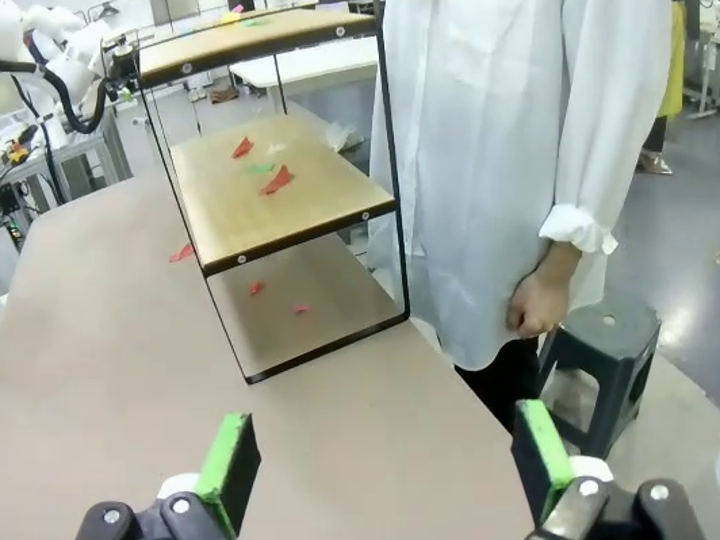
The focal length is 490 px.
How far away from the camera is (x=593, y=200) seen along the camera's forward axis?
54.0 centimetres

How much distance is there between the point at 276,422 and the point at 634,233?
212.0cm

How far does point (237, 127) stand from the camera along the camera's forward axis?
29.99 inches

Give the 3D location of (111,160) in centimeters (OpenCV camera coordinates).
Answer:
(-123.9, -55.1, 217.9)

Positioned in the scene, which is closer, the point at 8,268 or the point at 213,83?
the point at 8,268

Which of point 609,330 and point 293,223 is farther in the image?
point 609,330

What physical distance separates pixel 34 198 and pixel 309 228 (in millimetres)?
2327

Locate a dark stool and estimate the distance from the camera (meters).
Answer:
[601, 347], 1.061 meters

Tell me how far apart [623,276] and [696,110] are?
2718 mm

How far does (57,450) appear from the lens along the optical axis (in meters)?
0.461

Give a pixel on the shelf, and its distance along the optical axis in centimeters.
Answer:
[283,194], 52.7 centimeters

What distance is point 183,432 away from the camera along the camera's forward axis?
0.477 m

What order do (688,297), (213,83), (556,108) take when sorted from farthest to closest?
(213,83) > (688,297) > (556,108)

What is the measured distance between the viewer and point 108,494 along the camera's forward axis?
0.414m

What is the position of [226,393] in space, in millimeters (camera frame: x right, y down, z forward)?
(-148, 136, 516)

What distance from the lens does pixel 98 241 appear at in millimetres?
858

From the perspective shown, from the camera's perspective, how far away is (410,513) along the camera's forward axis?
0.378 m

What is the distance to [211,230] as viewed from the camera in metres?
0.483

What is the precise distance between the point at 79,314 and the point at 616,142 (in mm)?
779
